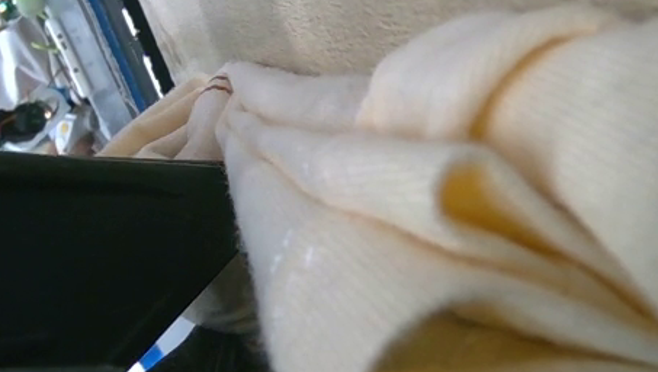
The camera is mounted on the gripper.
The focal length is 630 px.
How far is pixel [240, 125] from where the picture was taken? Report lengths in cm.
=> 11 centimeters
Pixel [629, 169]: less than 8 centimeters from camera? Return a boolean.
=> true
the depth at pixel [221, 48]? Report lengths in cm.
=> 14 centimeters
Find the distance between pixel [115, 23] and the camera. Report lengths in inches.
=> 10 inches
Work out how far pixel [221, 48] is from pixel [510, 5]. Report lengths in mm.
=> 97 millimeters
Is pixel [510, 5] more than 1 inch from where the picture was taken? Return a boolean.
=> true
